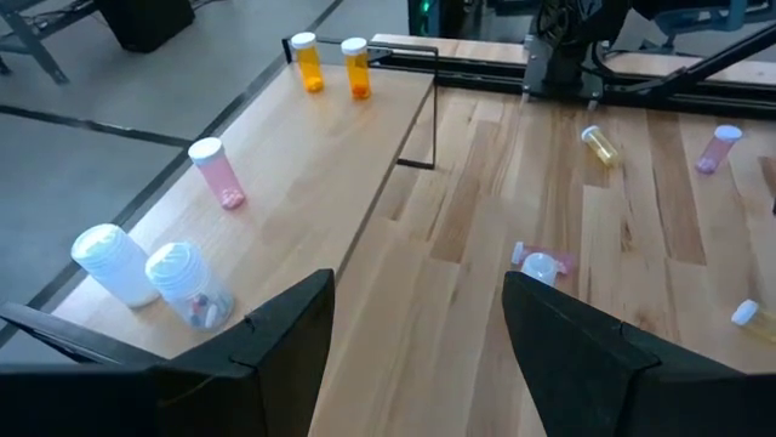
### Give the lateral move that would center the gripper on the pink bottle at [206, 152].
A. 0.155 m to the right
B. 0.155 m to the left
B

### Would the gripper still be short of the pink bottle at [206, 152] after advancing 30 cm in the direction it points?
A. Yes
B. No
B

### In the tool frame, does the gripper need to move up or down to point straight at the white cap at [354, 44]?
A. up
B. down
A

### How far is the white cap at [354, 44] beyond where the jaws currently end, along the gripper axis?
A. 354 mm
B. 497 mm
A

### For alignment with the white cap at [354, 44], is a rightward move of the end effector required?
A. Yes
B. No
B

